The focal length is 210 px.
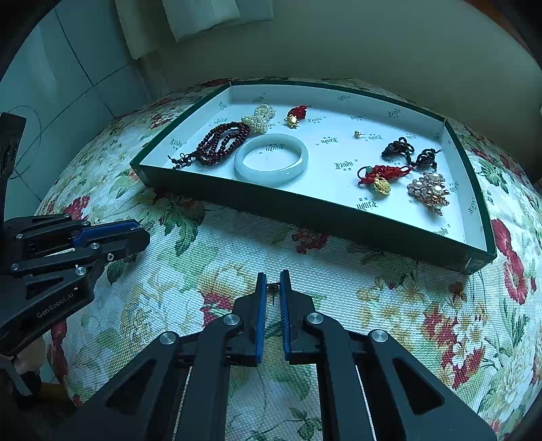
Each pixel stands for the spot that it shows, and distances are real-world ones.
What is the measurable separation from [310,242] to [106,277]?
182 millimetres

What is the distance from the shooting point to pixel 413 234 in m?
0.104

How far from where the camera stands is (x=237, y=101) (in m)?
0.289

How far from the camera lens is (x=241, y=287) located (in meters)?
0.131

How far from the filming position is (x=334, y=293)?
0.122 m

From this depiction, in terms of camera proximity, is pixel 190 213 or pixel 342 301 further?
pixel 190 213

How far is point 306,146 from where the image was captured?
20.2 cm

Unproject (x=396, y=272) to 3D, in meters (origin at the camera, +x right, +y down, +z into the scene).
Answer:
(0.085, 0.032, 0.123)

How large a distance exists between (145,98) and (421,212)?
87.1 cm

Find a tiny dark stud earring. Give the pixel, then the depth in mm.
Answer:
(272,288), 128 mm

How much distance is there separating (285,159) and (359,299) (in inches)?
5.51

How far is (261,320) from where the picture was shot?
84 mm

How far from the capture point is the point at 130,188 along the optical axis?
0.203 meters

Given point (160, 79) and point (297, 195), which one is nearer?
point (297, 195)

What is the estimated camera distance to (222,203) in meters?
0.166

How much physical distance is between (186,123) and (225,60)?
391mm

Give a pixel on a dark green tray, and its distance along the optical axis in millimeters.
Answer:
(305, 210), 130 millimeters

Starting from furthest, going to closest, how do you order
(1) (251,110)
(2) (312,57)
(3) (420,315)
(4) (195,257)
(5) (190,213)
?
(2) (312,57)
(1) (251,110)
(5) (190,213)
(4) (195,257)
(3) (420,315)

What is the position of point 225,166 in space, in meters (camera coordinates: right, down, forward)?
(-0.048, -0.059, 0.195)
